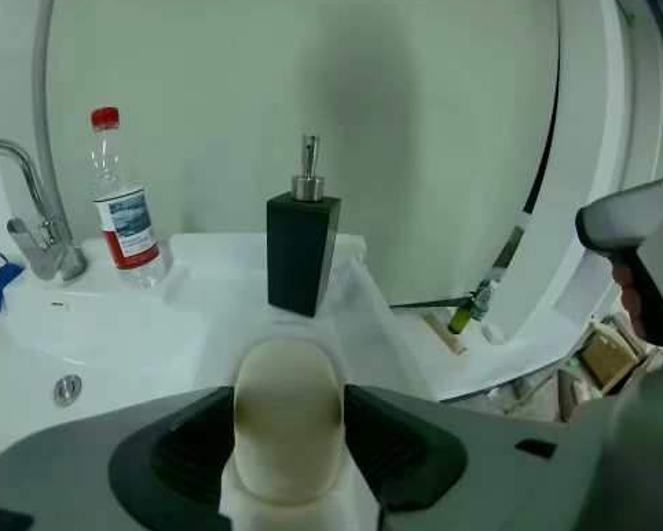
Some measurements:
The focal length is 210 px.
Query: From where the camera stands, is the red-capped bottle at pixel (123, 208) or the point at (249, 154) closer?
Result: The red-capped bottle at pixel (123, 208)
Query: ok so the point at (244, 252) and the black soap dispenser at pixel (303, 248), which one is further away from the camera in this shot
Result: The point at (244, 252)
Query: Guess how far the point at (447, 282) is from the lens.
Result: Approx. 754 millimetres
Query: Which is nearest the camera out of the point at (464, 143) and the point at (409, 323)?
Result: The point at (464, 143)
Query: Is the point at (442, 306) less than 570 millimetres away from where the picture was taken? (yes/no)
Result: No
Query: Depth estimate for the point at (358, 299), please.
Result: Approx. 276 millimetres
Query: How far is it from the black soap dispenser at pixel (303, 248) over to the red-capped bottle at pixel (123, 208)?
Result: Approx. 215 millimetres
